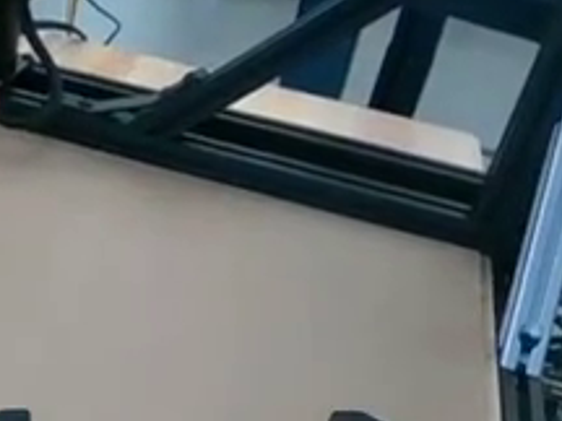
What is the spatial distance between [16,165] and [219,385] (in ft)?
0.766

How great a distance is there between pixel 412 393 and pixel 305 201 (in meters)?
0.160

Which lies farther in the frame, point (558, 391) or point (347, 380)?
point (558, 391)

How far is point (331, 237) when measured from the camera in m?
0.556

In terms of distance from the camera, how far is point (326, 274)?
0.527 meters

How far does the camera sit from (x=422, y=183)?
0.589 m

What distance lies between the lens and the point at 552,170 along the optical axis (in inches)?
19.42

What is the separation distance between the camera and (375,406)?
1.472ft

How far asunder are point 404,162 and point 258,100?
133mm

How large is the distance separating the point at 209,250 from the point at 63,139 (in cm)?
15.6

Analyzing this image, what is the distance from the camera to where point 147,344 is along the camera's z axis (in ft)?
1.476

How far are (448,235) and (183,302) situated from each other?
17.9 centimetres

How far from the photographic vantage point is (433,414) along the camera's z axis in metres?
0.448

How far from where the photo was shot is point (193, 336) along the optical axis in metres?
0.462

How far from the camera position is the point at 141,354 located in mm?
441

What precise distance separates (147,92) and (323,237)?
0.604 feet

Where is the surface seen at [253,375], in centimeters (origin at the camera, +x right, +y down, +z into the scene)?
(-1.5, 8.8, 44.9)

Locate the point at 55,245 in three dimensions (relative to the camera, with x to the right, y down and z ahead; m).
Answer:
(-0.138, 0.021, 0.503)

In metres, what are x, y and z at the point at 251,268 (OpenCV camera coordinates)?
(-0.020, 0.036, 0.518)
